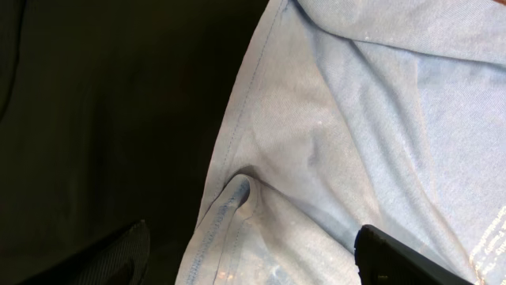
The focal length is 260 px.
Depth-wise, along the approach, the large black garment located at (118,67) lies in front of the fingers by 10 cm.
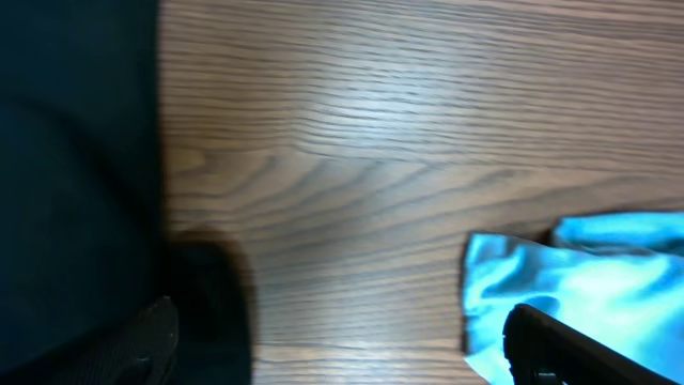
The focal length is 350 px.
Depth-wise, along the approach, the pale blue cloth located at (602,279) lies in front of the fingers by 11 cm.
